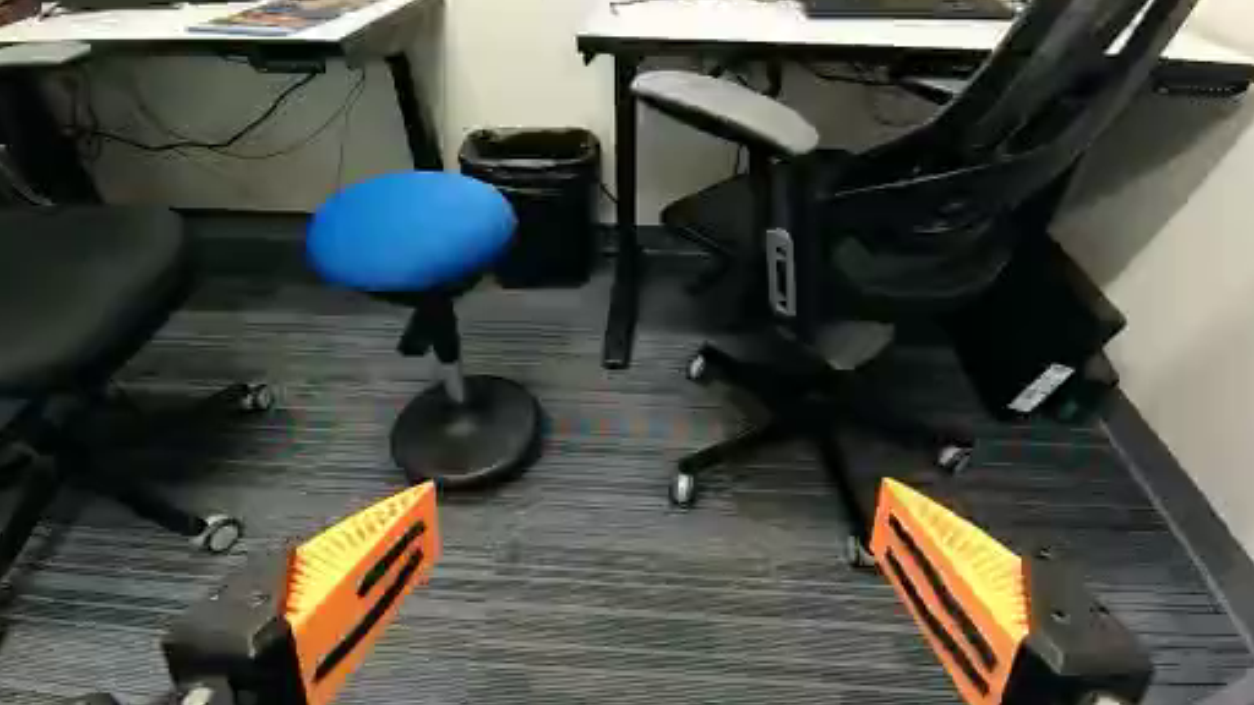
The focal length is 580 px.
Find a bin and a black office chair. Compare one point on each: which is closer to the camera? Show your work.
Bin: pixel (532, 206), depth ~ 161.9 cm
Black office chair: pixel (890, 219), depth ~ 72.4 cm
Comparison: 72.4 < 161.9
Answer: black office chair
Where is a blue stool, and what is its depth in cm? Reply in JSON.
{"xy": [415, 233], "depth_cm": 87.0}
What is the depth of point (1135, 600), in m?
1.052
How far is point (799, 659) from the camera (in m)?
0.974
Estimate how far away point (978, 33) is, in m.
1.091
